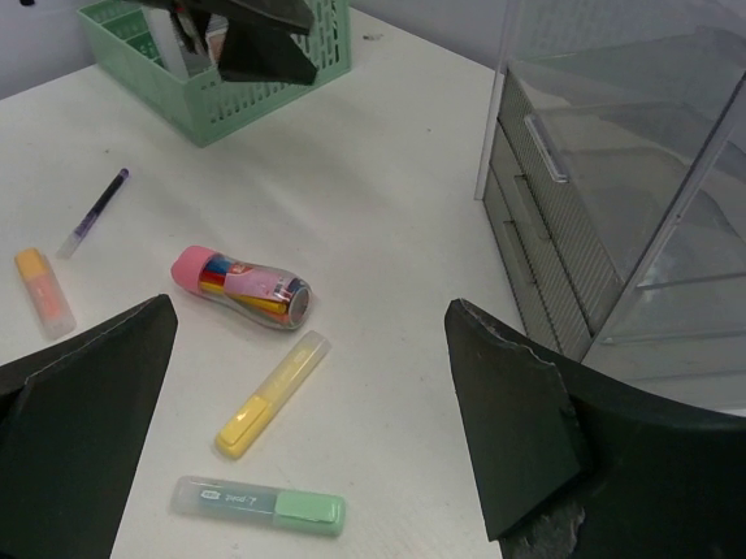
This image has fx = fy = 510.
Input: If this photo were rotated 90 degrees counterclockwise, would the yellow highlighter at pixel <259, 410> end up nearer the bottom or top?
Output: Bottom.
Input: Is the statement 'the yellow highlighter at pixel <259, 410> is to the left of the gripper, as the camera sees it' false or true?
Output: True.
